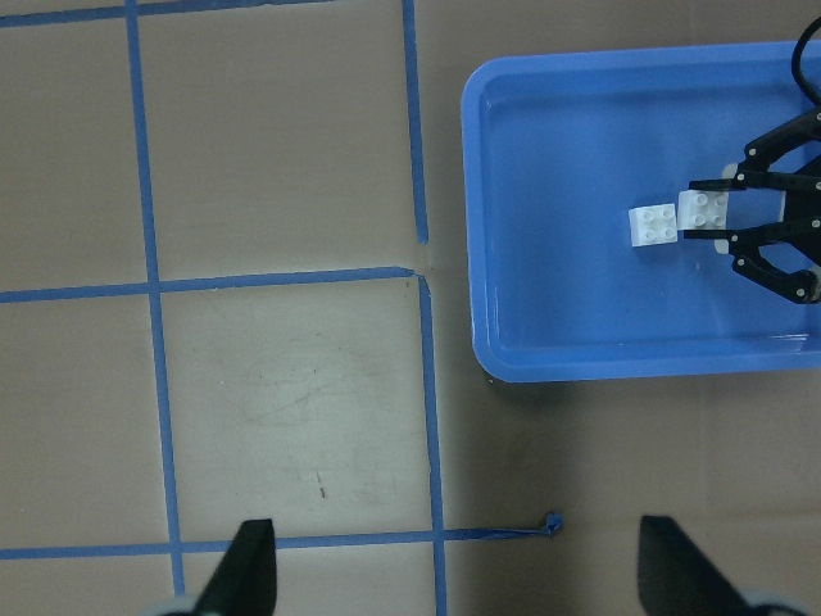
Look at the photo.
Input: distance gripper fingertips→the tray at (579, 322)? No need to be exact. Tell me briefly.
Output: Distance is 39 cm.
